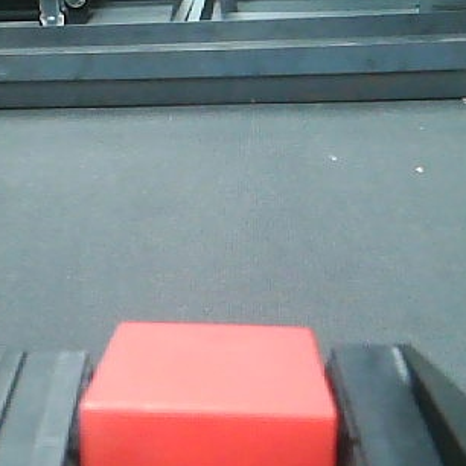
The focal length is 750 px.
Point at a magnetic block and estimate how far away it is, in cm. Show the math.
Position in the image: (209, 419)
Endpoints: (81, 453), (334, 453)
Size in the image = 334 - 81 = 253 px
Actual size: about 3.1 cm
Distance from the camera = focal length * actual size / size in the image = 750 * 3.1 / 253 = 9.2 cm
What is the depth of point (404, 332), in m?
0.578
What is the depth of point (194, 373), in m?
0.101
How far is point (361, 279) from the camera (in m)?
0.643
